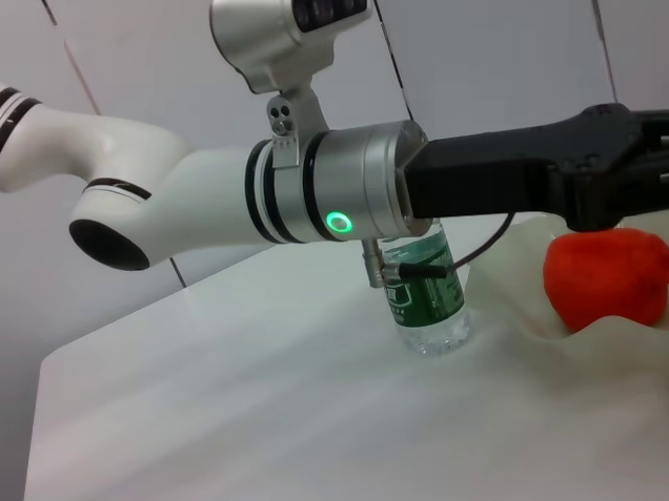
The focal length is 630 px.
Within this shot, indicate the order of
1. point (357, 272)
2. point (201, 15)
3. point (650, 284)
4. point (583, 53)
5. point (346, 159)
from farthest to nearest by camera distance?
point (201, 15) → point (357, 272) → point (583, 53) → point (650, 284) → point (346, 159)

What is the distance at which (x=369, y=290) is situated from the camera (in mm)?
660

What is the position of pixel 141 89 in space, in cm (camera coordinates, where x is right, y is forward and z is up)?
(-24.6, 82.0, 20.5)

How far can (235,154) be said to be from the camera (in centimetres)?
38.6

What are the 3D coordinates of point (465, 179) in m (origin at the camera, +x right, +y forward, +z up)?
(0.066, 0.321, 0.036)

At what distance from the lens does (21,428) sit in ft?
2.790

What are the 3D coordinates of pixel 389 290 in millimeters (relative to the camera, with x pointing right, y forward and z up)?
(43, 494, -31)

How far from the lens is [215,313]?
754 millimetres

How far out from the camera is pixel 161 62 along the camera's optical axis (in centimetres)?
81.9

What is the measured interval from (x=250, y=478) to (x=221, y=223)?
184 mm

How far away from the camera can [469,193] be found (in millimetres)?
324

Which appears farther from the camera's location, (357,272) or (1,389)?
(1,389)

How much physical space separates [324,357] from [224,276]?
0.340 metres

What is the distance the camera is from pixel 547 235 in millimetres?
533

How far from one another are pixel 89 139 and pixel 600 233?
350mm

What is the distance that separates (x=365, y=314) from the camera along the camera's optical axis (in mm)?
612

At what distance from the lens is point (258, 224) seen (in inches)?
14.82

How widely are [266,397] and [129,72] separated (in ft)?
1.593

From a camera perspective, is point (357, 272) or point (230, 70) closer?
point (357, 272)

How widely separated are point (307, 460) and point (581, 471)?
7.07 inches

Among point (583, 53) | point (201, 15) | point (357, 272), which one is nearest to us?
point (583, 53)

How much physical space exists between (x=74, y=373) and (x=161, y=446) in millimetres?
267

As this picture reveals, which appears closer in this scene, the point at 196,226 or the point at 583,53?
the point at 196,226
